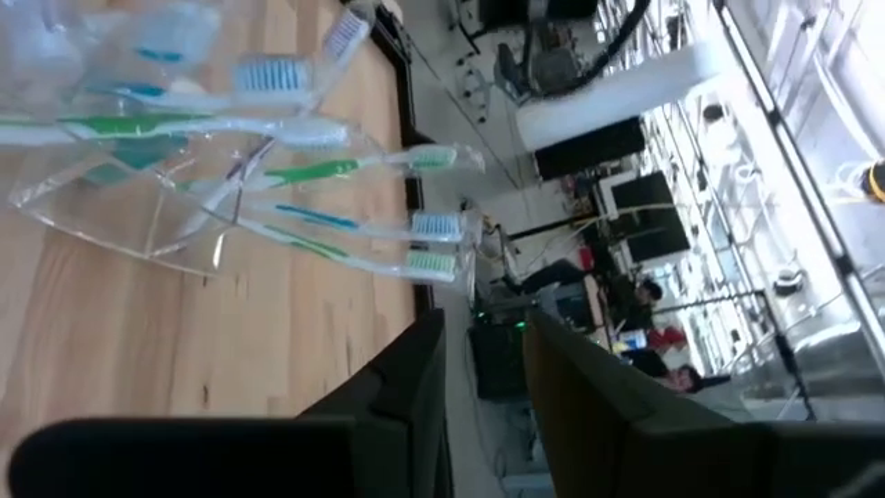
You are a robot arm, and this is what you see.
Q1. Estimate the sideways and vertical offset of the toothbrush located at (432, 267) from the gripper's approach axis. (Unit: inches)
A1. left: 0.7 / down: 1.8

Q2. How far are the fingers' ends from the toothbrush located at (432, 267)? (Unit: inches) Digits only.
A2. 6.0

